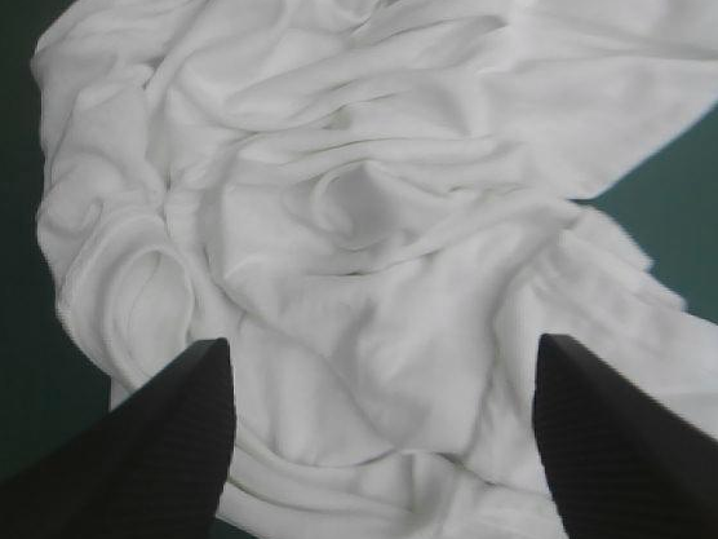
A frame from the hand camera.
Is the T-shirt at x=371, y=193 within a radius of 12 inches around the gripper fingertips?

yes

